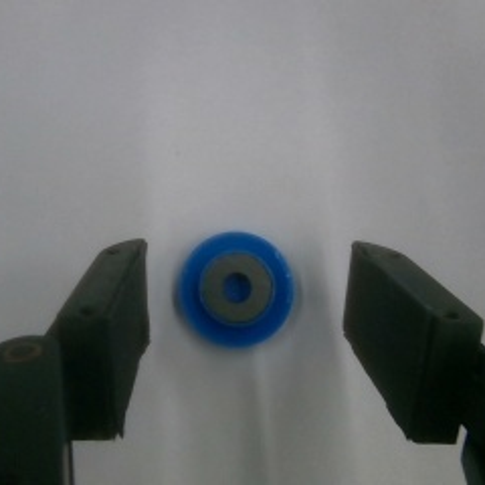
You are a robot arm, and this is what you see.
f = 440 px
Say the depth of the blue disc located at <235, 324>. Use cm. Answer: 11.5cm, roughly.
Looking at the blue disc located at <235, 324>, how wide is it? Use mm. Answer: Looks like 30mm.
